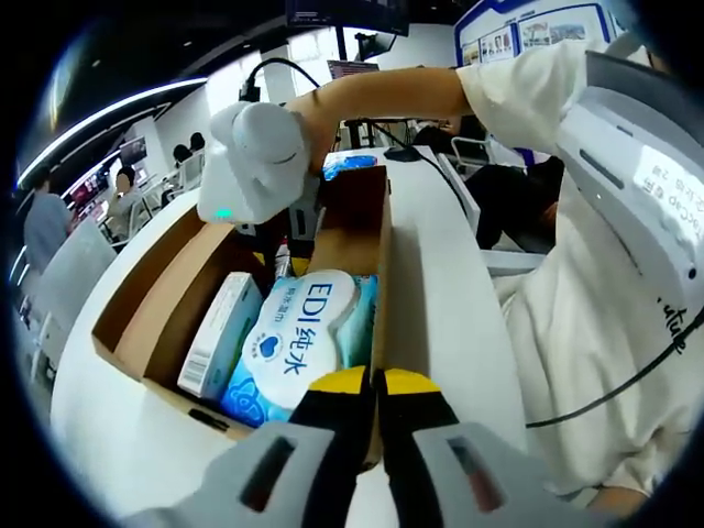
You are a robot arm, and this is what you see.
depth at the spot at (453,252): 11 inches
the spot at (424,304) z-depth: 9 inches
viewer distance to the spot at (318,217): 8 inches
the spot at (204,383) distance from lens: 5 inches
closer one (the spot at (374,272), the spot at (437,209)): the spot at (374,272)
viewer distance to the spot at (321,386): 3 inches
true distance the spot at (453,252) to the spot at (204,383): 12 inches
